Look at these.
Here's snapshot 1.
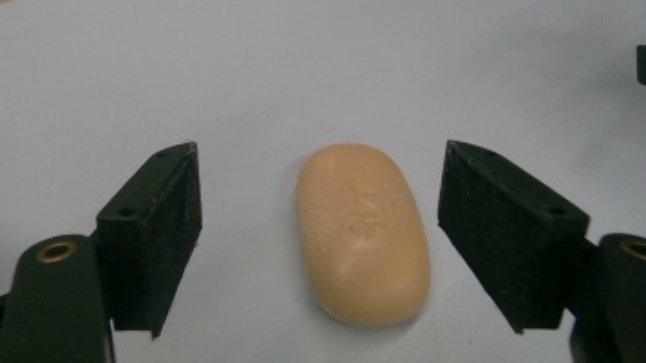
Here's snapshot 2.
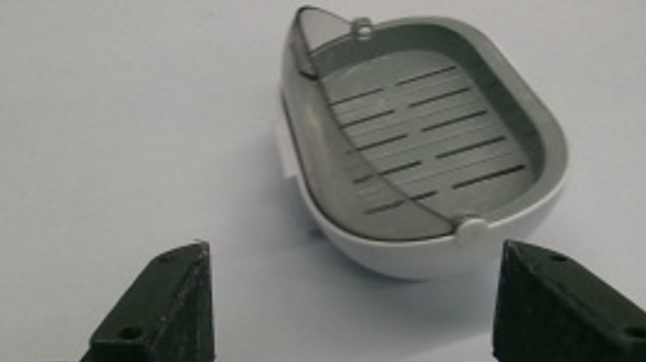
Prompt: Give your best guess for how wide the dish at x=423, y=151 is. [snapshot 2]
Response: I'd estimate 10 centimetres.

